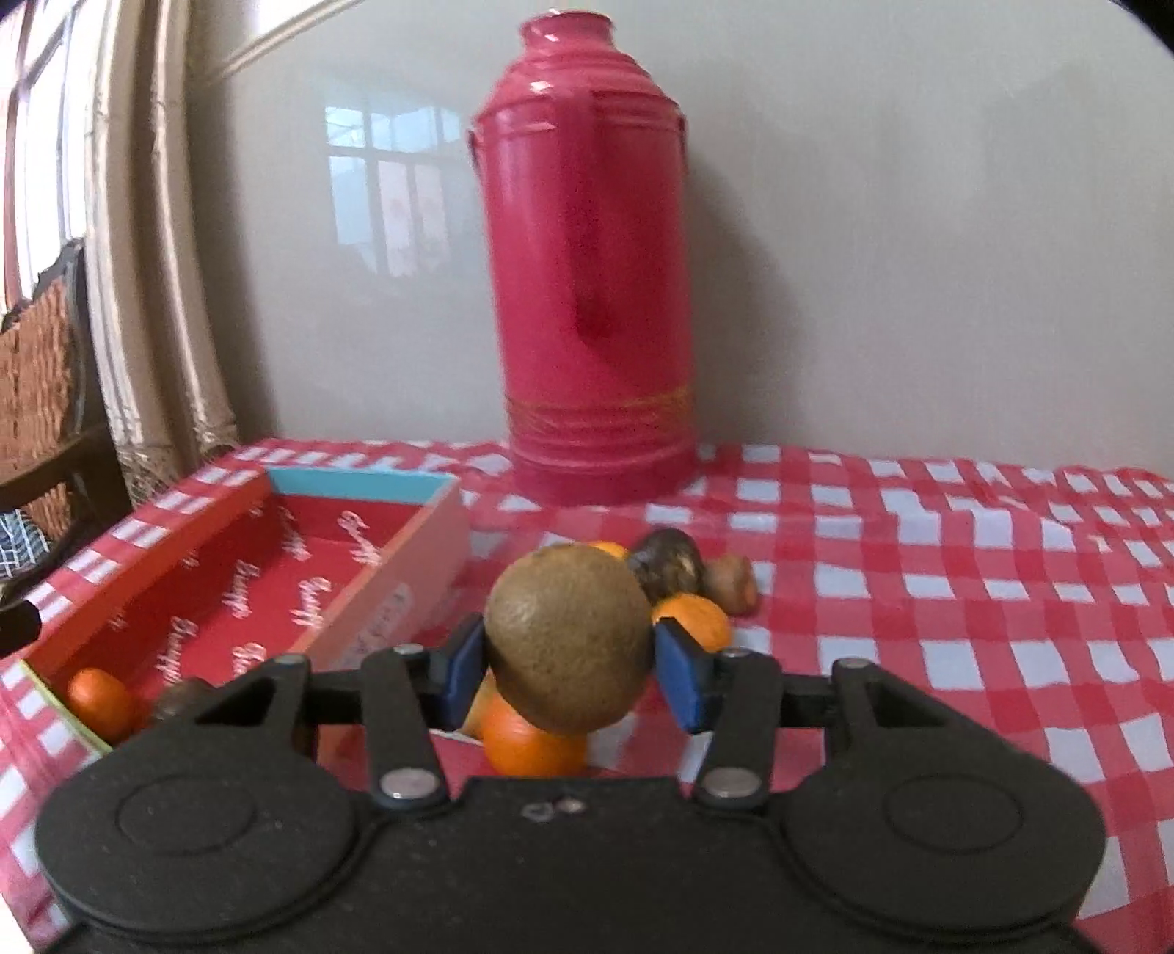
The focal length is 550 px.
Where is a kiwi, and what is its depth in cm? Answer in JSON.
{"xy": [569, 630], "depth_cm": 11.5}
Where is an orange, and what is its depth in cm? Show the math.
Position in the image: (698, 614)
Opposite edges: (662, 600), (732, 638)
Size in the image = √((732 − 662)² + (638 − 600)²) = 80 px
True size ≈ 3.5 cm
Depth = focal length × true size / size in the image = 550 × 3.5 / 80 = 24.1 cm
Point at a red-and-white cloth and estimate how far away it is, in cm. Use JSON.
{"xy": [1017, 594], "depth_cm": 24.1}
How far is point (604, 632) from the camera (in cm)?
11.6
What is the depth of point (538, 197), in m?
0.30
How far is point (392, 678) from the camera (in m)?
0.08
